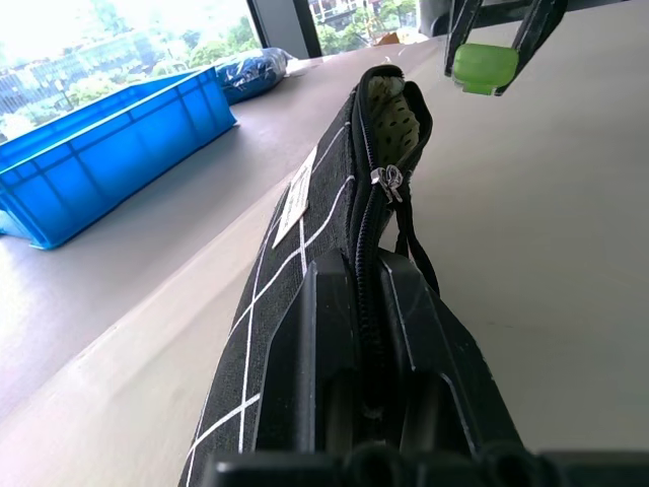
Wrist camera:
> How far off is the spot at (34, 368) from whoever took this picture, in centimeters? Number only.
23.3
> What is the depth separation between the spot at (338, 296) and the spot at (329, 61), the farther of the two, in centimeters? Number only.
63.7
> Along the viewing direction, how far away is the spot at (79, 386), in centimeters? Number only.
21.0
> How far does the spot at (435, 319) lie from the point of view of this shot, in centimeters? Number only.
6.8
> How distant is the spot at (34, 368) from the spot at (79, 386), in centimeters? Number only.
4.8
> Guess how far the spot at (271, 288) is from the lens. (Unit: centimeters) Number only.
14.5
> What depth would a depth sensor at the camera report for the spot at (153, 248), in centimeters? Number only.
31.8
